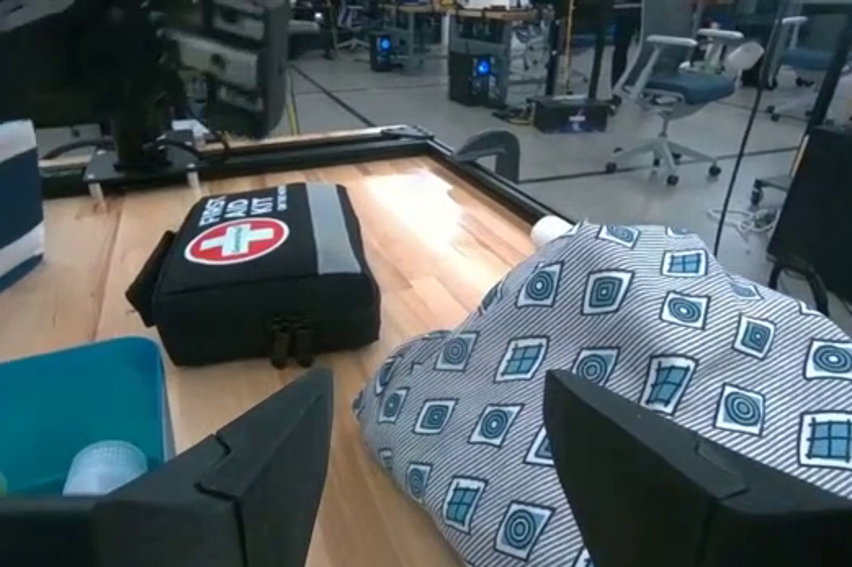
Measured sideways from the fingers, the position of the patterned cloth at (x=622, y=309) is 0.071 metres to the right.
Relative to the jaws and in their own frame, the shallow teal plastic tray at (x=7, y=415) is 0.187 metres to the left, 0.079 metres down and 0.109 metres forward.
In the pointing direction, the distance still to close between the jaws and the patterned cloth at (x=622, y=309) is 0.082 metres.
